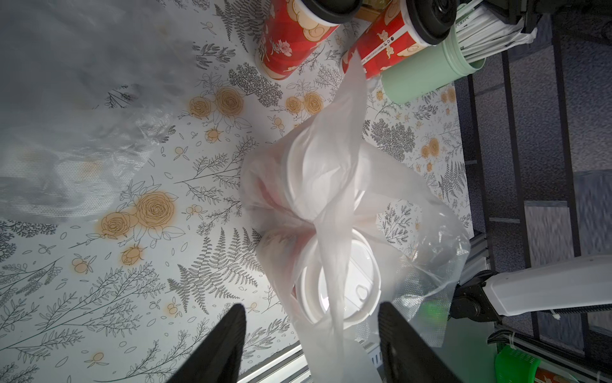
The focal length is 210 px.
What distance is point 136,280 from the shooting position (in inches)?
10.34

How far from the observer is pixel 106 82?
0.26m

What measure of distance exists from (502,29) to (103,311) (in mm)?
702

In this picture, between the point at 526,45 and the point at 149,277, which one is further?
the point at 526,45

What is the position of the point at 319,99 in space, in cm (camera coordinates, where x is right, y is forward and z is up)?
(2.1, 39.9, 15.8)

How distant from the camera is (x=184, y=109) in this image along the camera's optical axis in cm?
29.3

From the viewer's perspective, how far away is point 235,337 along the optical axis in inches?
3.26

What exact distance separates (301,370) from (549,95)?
2.576 ft

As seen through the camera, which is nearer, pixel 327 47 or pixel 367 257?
pixel 367 257

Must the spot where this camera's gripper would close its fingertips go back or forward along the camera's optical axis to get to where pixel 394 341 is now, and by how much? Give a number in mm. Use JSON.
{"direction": "back", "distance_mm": 18}

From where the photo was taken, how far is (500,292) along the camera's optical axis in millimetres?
360

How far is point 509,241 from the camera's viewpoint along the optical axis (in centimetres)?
62.6

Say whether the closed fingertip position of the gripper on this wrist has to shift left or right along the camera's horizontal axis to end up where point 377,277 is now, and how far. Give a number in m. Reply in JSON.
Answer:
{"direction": "right", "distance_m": 0.066}

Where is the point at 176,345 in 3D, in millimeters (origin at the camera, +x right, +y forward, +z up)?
(-173, 280, -189)

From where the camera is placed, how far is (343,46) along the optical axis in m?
0.43

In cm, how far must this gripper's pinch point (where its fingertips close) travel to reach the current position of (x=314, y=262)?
8.9

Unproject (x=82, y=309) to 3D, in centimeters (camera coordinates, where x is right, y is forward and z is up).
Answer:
(-25.3, 23.9, -12.5)

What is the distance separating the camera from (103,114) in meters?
0.25

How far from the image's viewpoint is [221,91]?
1.039 feet

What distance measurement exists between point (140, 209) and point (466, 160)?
2.749 feet

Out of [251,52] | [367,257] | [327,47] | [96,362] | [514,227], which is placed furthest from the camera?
[514,227]

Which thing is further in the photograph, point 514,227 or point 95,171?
point 514,227

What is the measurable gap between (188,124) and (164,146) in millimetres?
42

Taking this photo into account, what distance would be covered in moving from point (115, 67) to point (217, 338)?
0.33 meters

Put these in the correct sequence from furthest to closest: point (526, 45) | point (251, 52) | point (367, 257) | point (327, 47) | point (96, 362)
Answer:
point (526, 45) → point (327, 47) → point (251, 52) → point (96, 362) → point (367, 257)

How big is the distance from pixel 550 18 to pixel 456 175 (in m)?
0.38

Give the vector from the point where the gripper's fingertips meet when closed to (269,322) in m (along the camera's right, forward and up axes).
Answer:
(-0.063, 0.244, -0.145)
